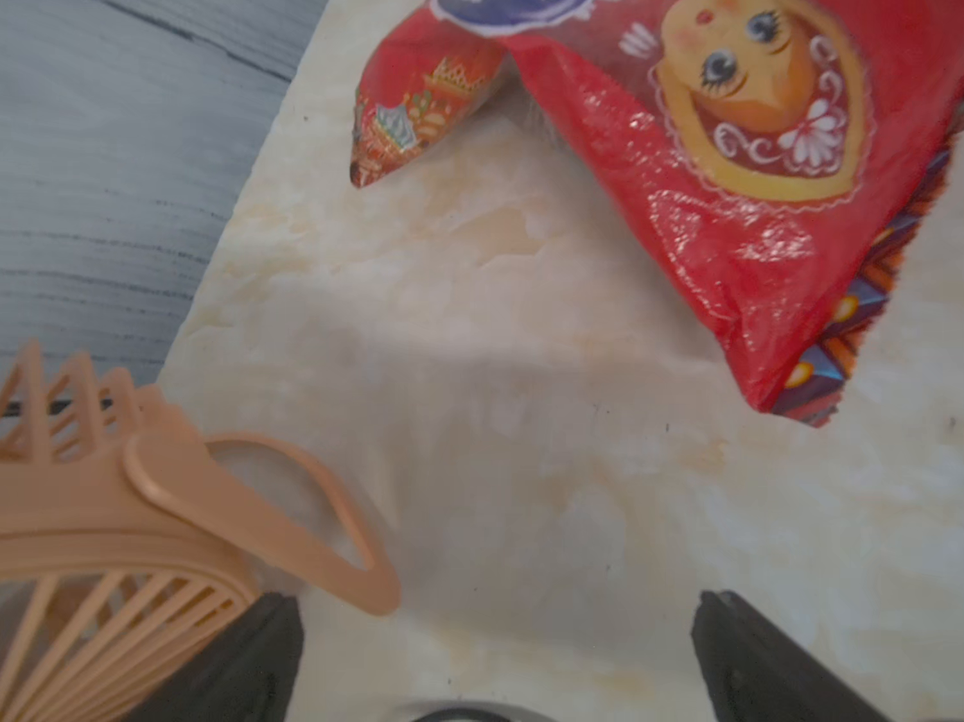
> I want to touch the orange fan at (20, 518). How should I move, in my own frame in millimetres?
75 left / 32 up / 11 back
